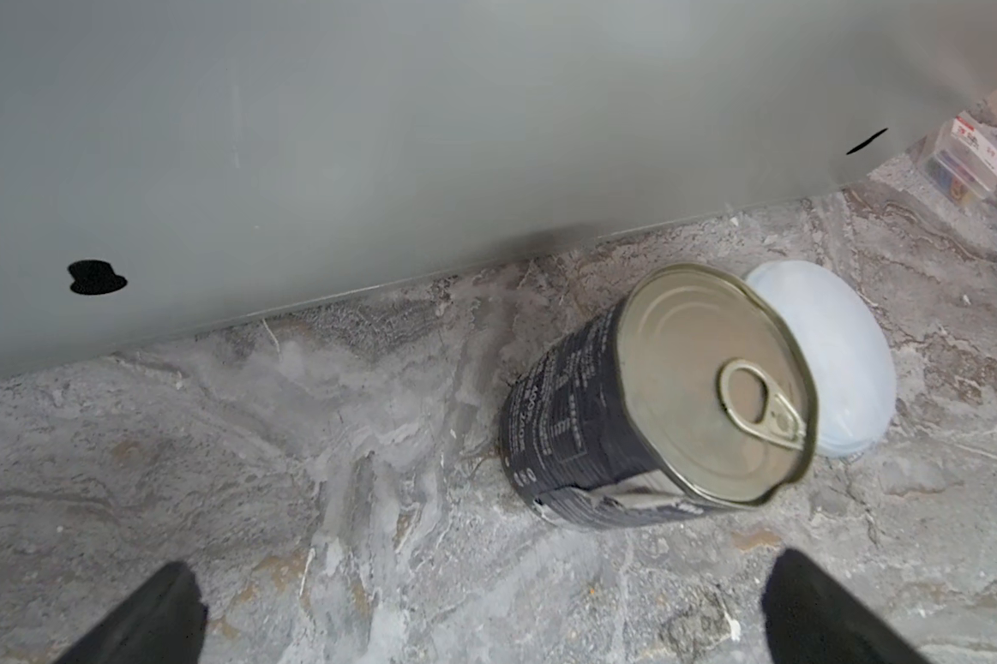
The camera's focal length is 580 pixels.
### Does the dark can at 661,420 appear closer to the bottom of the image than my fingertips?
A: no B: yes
A

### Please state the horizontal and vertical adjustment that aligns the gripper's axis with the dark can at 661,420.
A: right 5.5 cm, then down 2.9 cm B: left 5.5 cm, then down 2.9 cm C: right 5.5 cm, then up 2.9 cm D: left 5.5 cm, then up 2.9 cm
A

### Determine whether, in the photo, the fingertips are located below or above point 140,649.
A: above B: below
A

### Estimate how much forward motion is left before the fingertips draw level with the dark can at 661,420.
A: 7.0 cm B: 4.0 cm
A

